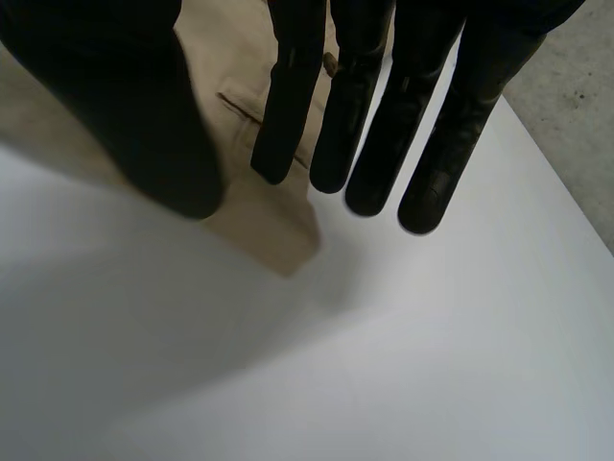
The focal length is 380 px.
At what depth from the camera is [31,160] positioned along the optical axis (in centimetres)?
12.1

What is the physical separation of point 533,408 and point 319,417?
155 mm

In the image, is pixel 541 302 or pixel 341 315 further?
pixel 541 302

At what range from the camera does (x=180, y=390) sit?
113 millimetres

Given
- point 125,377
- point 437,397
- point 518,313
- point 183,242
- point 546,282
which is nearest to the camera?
point 125,377

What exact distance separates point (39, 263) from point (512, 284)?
0.930 ft

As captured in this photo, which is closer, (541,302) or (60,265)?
(60,265)

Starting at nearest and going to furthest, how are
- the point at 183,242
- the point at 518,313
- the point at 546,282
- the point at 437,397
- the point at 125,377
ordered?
the point at 125,377 < the point at 183,242 < the point at 437,397 < the point at 518,313 < the point at 546,282

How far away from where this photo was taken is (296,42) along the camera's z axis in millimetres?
141

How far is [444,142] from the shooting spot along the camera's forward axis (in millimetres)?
113

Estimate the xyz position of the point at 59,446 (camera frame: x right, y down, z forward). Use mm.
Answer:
(-60, 53, 92)

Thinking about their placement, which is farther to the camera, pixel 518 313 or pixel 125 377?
pixel 518 313

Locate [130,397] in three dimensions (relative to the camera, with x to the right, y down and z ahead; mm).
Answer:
(-48, 47, 105)

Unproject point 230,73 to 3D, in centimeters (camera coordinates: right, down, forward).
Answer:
(-3.9, -8.2, 20.1)

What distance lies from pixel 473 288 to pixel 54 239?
22.5cm

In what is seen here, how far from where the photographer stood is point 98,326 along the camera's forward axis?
10.9cm

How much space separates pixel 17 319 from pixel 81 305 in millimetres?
15

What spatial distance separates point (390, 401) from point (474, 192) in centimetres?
21.4

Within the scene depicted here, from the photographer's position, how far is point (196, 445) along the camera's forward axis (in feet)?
0.356

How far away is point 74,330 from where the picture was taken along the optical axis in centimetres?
10.4

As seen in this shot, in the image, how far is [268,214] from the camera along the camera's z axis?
0.168 m

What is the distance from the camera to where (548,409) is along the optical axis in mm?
224

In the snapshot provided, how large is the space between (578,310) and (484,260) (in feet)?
0.448
